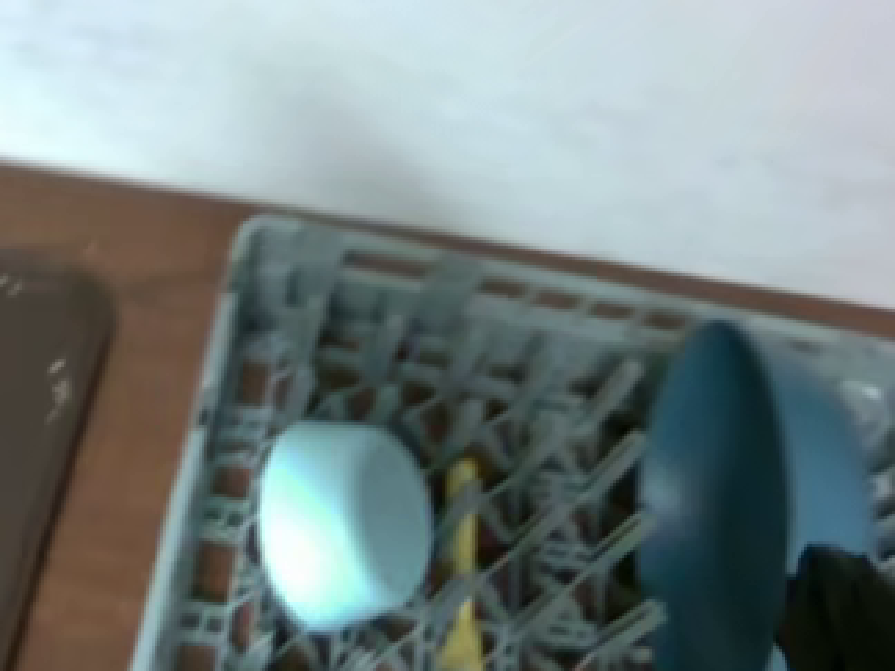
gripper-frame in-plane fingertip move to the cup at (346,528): right 10 millimeters, down 227 millimeters
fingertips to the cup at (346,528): 375 millimeters
